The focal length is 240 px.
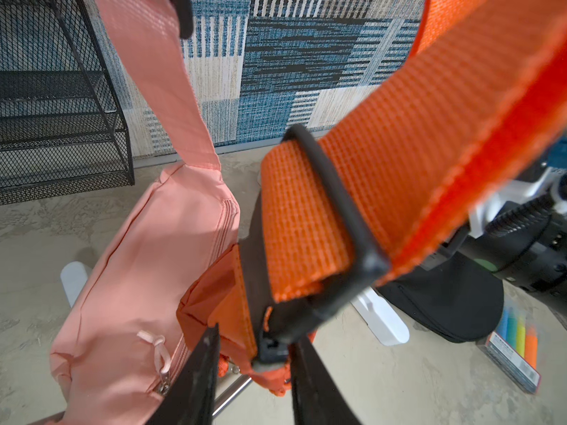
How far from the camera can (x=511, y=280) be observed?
20.9 centimetres

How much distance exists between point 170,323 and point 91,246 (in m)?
0.26

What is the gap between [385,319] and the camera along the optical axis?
0.42m

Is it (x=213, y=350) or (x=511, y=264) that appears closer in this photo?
(x=213, y=350)

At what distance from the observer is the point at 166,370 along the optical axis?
20.3 cm

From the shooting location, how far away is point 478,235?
0.20 metres

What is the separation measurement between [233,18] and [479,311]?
2.130 feet

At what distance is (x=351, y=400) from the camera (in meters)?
0.39

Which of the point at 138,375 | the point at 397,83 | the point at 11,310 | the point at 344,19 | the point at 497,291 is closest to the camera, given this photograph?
the point at 397,83

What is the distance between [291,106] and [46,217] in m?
0.55

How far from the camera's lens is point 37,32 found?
0.854 feet

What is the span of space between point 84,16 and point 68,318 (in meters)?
0.34

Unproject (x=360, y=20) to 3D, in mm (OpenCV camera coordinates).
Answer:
(149, -354, 480)

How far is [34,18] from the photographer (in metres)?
0.25

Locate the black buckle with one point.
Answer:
(298, 316)

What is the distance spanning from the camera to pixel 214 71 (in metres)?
0.42

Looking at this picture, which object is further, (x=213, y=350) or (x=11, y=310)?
(x=11, y=310)

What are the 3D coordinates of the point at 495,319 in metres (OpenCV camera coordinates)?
(0.386, 0.185, 0.492)
